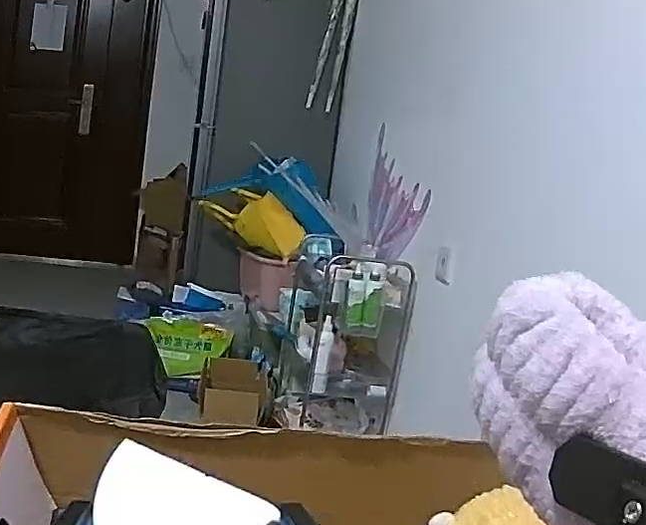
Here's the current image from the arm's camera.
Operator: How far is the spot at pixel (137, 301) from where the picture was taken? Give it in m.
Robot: 3.1 meters.
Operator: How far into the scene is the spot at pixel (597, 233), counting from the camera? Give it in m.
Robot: 1.3 meters.
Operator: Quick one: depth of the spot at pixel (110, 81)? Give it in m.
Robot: 4.5 meters.
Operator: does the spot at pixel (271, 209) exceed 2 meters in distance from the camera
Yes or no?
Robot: Yes.
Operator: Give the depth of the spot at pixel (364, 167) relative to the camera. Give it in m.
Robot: 2.6 meters.
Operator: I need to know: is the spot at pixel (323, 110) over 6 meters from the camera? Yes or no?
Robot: No.
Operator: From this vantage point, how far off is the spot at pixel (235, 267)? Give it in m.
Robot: 2.9 meters.
